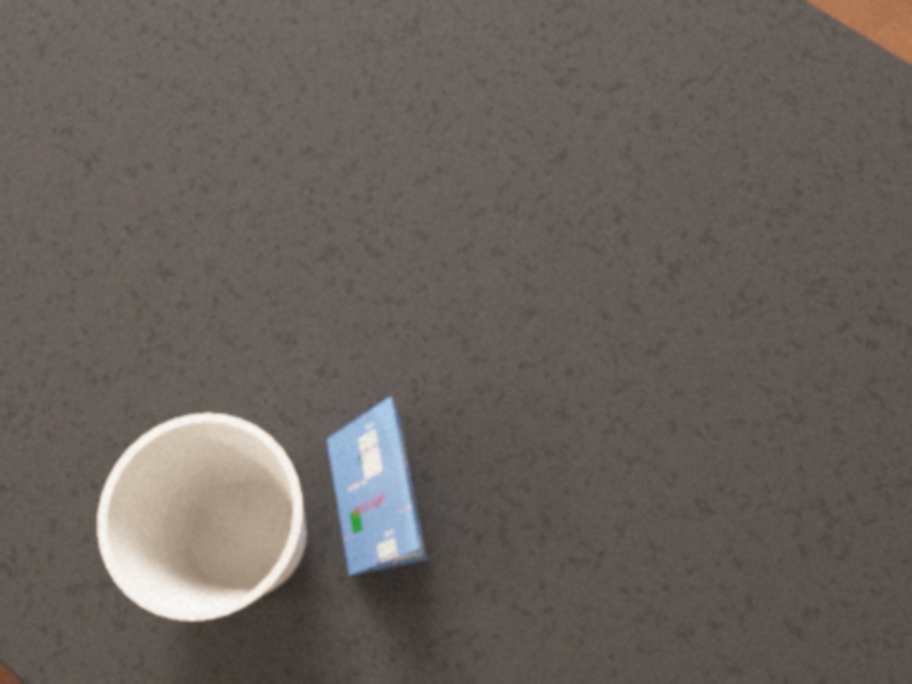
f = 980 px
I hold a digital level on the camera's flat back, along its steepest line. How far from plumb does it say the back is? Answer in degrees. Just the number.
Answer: 73
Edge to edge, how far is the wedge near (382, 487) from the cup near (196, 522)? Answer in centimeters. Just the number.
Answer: 1.7
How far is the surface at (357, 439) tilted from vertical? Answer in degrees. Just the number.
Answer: 33
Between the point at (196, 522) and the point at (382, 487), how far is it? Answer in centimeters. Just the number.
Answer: 10.3
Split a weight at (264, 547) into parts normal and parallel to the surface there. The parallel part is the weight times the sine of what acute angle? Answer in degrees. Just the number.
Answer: 0
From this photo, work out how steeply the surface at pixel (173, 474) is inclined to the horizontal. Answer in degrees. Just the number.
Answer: 81
